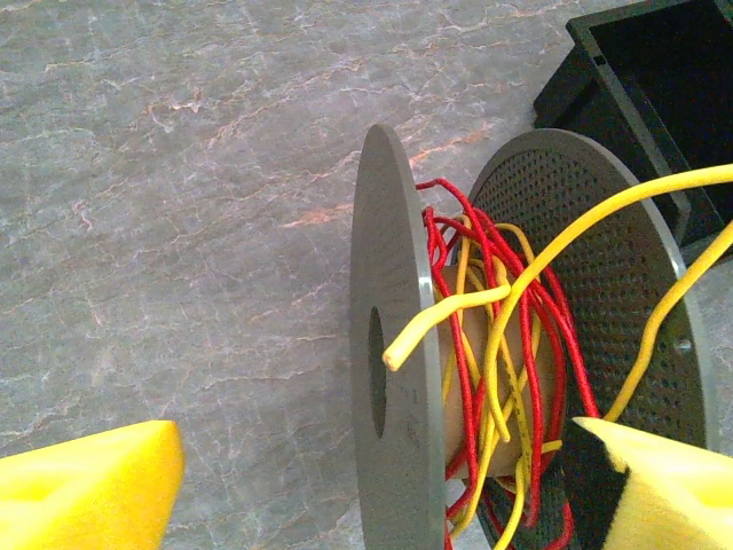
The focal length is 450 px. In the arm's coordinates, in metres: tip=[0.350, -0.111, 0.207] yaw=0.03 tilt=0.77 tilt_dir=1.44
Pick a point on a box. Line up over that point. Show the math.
Box: pixel (664, 69)
Going straight down, the gripper lands at: (323, 426)
Offset right in the image ≈ 0.262 m
Offset up in the image ≈ 0.263 m
Image right, in the arm's axes = (cos(yaw), sin(yaw)) = (cos(0.03), sin(0.03)) = (1.000, 0.030)
Image up, in the arm's axes = (-sin(yaw), cos(yaw)) = (-0.030, 1.000)
Move = offset right × image right + offset up × image up = 0.262 × (1.000, 0.030) + 0.263 × (-0.030, 1.000) = (0.254, 0.271) m
Goal = tip + move = (0.350, -0.111) + (0.254, 0.271) = (0.604, 0.160) m
Length of the move = √(0.254² + 0.271²) = 0.371 m
Lined up before the move (within 0.02 m)? 0.371 ≥ 0.02, so no
